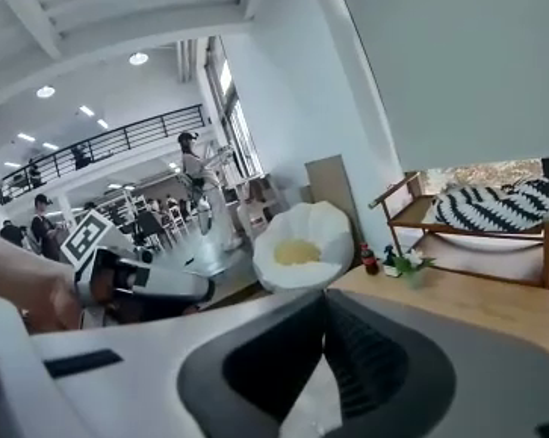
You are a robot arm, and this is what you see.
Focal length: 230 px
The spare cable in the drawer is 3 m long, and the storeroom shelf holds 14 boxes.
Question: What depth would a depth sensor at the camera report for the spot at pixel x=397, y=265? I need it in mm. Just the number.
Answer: 794

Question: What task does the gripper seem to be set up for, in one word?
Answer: Grasping

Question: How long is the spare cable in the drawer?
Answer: The spare cable is 3 m long.

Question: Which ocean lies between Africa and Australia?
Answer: The Indian Ocean lies between Africa and Australia.

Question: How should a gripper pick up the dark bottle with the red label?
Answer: Grip it gently around the middle and keep it upright.

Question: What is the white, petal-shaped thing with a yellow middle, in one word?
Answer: Chair

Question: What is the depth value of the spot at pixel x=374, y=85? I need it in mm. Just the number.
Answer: 1272

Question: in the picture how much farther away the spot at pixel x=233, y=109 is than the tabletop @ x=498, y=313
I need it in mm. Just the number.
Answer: 4597

